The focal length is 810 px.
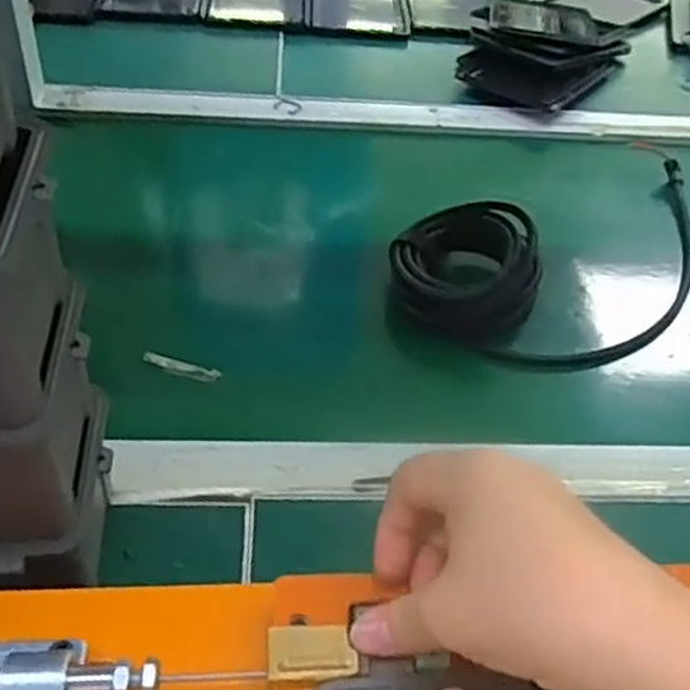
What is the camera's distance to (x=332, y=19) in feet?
3.10

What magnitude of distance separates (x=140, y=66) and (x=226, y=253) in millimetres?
799

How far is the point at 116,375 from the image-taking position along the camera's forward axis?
1.69m

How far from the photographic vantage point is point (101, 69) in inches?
35.68

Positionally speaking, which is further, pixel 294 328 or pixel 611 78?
pixel 294 328

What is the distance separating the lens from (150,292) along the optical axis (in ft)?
5.44

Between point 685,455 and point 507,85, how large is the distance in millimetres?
473

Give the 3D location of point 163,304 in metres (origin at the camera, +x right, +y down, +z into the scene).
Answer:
(-0.372, -0.083, 1.683)

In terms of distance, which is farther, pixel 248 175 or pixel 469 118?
pixel 248 175

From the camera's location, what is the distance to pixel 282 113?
0.79m

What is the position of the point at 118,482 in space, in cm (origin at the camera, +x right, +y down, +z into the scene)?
(-13.0, 7.9, 47.2)

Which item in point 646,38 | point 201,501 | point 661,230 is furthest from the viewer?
point 646,38

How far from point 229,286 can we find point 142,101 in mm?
1002

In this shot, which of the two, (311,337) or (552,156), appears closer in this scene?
(552,156)

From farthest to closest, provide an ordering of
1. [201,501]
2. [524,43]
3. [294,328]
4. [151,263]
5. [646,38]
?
[294,328], [151,263], [646,38], [524,43], [201,501]

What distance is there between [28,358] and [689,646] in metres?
0.24

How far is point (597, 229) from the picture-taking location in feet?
2.50

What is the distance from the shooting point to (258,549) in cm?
44.7

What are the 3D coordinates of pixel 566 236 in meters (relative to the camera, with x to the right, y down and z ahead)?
(0.209, -0.102, 0.767)

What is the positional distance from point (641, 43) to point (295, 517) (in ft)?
2.62

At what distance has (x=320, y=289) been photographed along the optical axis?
1.83 meters

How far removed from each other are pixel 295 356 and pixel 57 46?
1041mm

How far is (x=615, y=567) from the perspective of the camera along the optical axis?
233mm
